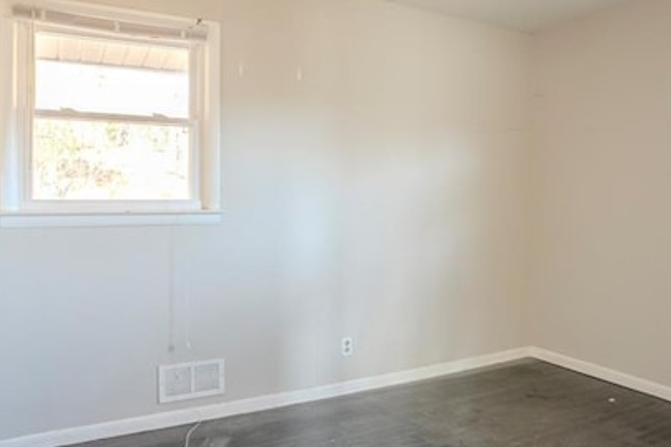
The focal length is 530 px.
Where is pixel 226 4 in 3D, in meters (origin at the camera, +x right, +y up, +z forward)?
(-0.63, 1.27, 2.99)

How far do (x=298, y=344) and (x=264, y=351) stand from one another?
23 centimetres

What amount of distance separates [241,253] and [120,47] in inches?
52.0

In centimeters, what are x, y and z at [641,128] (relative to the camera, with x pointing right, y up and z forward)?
(202, 63, 360)

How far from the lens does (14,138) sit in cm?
248

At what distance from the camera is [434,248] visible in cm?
388

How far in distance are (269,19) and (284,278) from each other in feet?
5.17

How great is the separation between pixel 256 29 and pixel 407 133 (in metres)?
1.27

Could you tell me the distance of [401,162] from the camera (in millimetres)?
3703

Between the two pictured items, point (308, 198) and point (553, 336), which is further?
point (553, 336)

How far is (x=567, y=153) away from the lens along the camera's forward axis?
4.09m

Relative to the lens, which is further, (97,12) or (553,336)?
(553,336)

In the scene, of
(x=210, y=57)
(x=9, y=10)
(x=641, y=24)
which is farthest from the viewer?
(x=641, y=24)

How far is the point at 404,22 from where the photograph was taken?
365 centimetres

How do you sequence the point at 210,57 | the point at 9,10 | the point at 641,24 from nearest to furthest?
1. the point at 9,10
2. the point at 210,57
3. the point at 641,24

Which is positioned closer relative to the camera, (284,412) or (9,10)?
(9,10)

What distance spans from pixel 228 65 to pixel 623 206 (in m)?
2.81

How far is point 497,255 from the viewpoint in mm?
4230

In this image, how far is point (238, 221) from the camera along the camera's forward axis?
3085mm

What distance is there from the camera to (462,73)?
396 centimetres

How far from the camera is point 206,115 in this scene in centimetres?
296

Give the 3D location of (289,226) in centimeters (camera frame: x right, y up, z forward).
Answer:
(-29, -2, 327)

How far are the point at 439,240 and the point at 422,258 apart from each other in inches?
7.9
